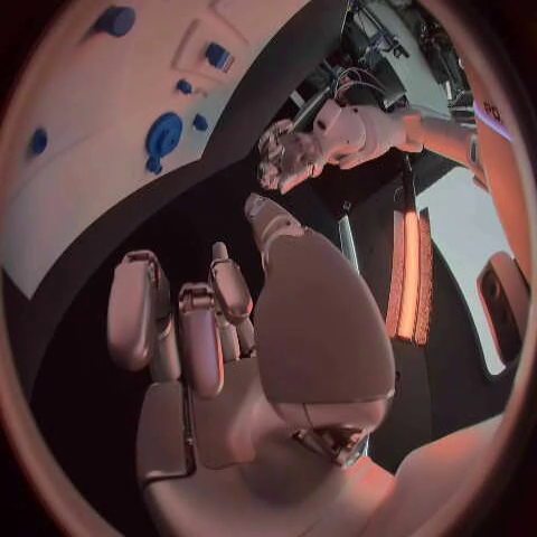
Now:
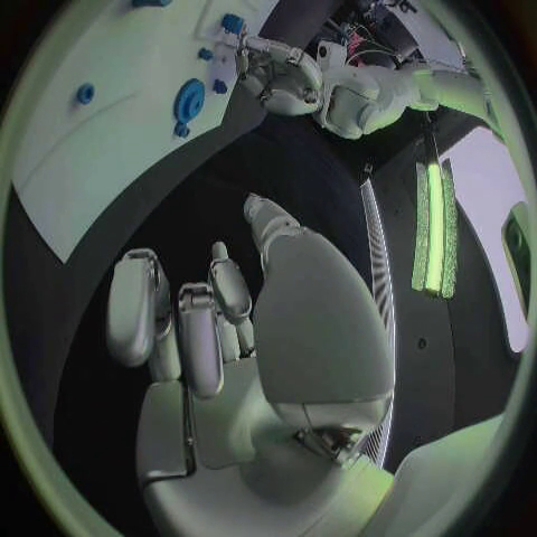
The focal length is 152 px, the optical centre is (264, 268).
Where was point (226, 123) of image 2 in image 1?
[206, 157]
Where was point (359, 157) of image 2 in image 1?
[339, 194]
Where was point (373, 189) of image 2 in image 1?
[350, 225]
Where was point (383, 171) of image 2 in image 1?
[360, 209]
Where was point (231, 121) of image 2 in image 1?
[211, 154]
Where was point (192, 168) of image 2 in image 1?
[168, 200]
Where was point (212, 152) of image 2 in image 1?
[189, 184]
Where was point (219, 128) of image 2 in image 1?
[199, 161]
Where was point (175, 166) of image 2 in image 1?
[147, 199]
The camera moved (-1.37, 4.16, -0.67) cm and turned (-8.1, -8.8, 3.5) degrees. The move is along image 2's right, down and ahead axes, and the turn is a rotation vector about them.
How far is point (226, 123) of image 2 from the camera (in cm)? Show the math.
In image 1: (206, 157)
Lens distortion: too large to triangulate
Depth by eye ≈ 34.5 cm
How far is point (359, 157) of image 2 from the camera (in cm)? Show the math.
In image 1: (339, 194)
Lens distortion: too large to triangulate
Depth by eye ≈ 207.0 cm
